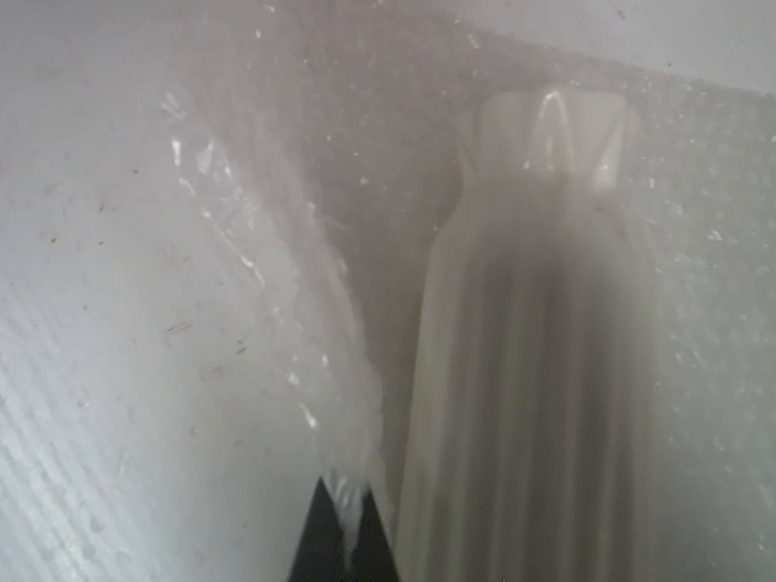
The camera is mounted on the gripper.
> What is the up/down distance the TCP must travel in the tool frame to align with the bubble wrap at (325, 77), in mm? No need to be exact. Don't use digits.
Up by sixty-three millimetres.
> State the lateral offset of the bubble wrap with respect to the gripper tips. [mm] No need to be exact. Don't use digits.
Left by seven millimetres.
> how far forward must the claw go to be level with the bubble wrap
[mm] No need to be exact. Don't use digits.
One hundred one millimetres.
